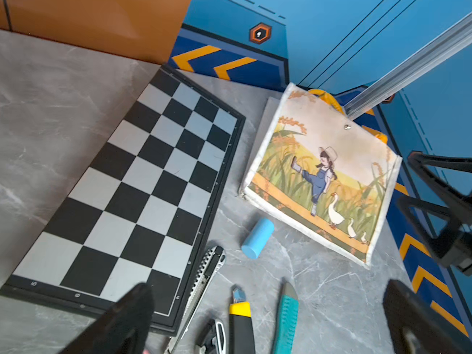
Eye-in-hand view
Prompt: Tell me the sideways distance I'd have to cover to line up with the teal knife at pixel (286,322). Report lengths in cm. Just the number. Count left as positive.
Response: -2.2

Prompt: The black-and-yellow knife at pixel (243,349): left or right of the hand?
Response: left

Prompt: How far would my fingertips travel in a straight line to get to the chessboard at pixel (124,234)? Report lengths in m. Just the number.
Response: 0.236

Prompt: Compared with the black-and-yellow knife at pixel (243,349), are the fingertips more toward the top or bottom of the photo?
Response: top

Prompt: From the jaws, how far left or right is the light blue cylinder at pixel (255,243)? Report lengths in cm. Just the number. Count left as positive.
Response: 2.6

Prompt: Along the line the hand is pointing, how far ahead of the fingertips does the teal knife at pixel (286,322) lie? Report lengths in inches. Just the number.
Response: 6.2

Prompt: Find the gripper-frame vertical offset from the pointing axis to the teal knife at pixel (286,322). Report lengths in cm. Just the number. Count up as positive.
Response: -28.4

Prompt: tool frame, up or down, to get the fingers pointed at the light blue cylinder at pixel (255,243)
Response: down

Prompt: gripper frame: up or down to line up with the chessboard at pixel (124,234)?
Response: down

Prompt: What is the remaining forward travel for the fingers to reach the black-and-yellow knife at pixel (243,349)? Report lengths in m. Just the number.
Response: 0.111

